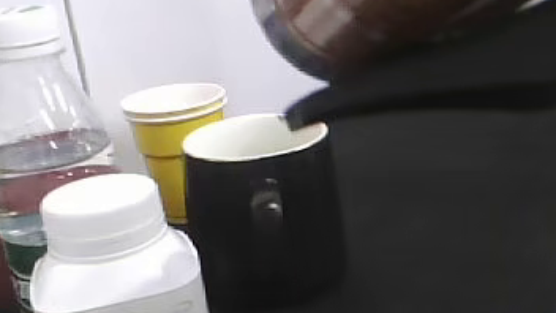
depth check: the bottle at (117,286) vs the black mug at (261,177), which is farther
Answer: The black mug.
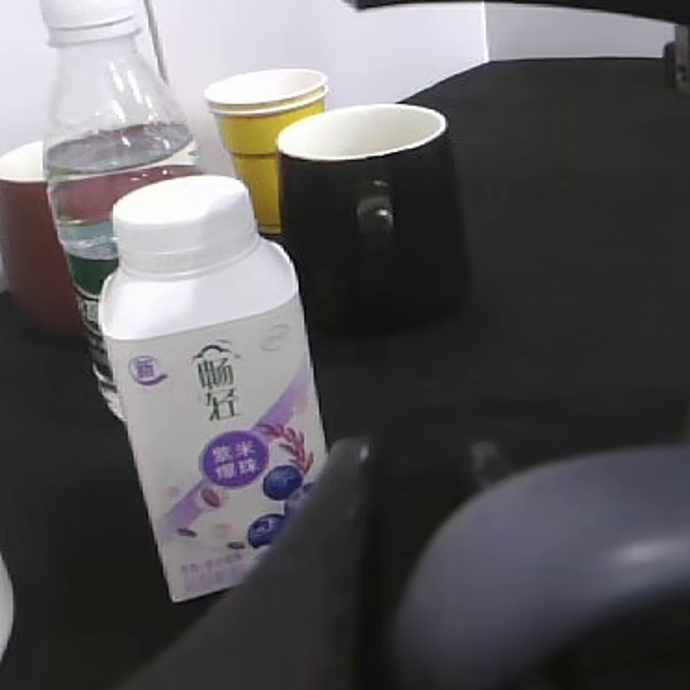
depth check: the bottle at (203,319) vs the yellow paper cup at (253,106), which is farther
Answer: The yellow paper cup.
